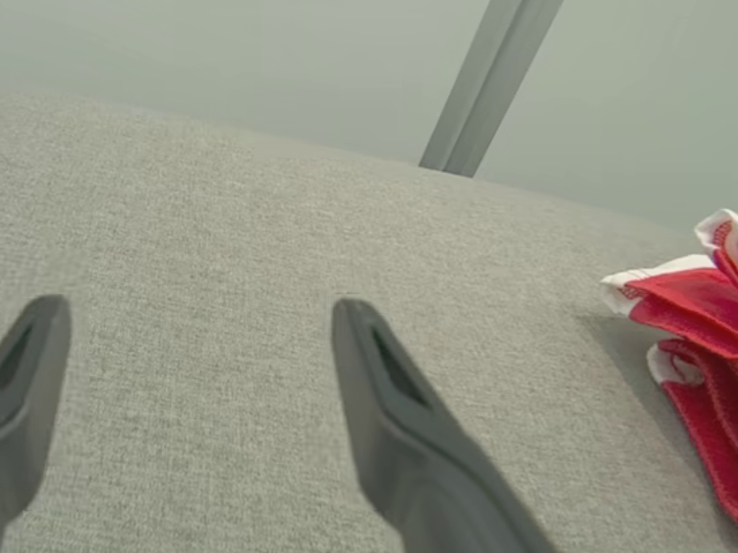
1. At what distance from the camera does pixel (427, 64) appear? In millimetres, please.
763
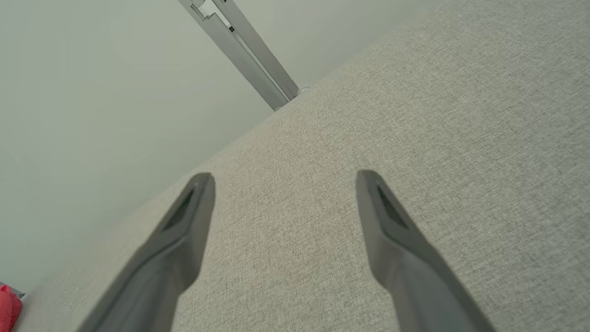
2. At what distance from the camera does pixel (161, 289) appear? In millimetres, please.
71
